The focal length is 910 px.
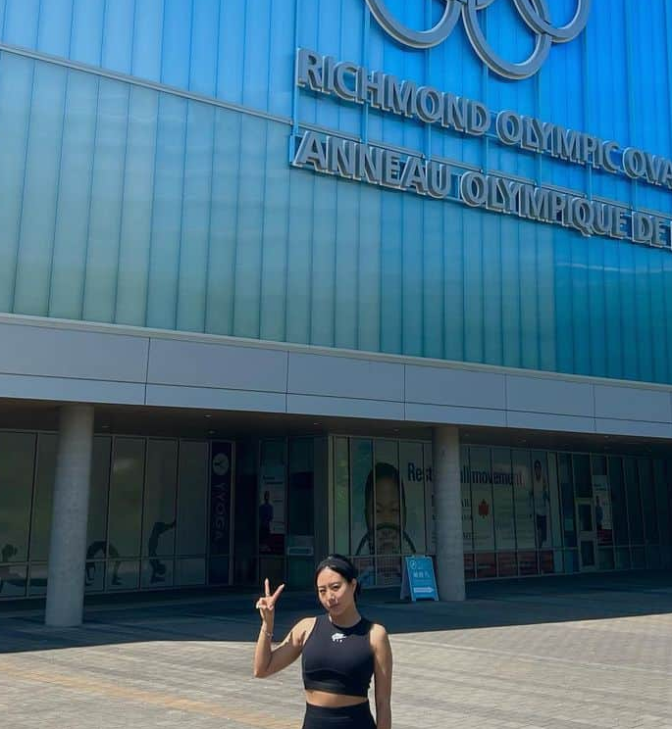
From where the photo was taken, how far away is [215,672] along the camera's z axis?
1318 cm

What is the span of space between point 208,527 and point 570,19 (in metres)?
19.7

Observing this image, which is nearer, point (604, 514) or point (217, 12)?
point (217, 12)

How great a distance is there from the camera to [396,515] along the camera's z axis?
28.3m

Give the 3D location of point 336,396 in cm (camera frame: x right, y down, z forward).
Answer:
(2, 78, 2198)

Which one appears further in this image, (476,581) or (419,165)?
(476,581)

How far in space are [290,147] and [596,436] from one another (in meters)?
13.1

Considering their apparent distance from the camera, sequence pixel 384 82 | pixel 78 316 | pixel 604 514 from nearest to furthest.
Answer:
pixel 78 316 < pixel 384 82 < pixel 604 514

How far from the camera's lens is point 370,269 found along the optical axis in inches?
941

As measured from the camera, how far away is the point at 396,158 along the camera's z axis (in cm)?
2495

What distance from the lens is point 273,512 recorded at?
28.0 metres

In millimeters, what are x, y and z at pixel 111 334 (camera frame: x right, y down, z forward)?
(-4602, -602, 18786)

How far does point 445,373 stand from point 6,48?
42.1 feet

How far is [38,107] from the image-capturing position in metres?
19.1

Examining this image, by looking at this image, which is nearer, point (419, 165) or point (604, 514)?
point (419, 165)

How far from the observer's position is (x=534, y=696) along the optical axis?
38.1 feet

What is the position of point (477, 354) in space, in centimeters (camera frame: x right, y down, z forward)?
(394, -27, 2554)

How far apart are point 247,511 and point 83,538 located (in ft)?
33.1

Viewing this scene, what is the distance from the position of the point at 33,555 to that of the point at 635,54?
81.4 feet

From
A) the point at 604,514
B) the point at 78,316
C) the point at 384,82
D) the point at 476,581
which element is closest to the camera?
the point at 78,316

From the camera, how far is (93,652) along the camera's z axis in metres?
15.3

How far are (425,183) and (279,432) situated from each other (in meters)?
8.26

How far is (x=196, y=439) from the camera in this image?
28.7 meters
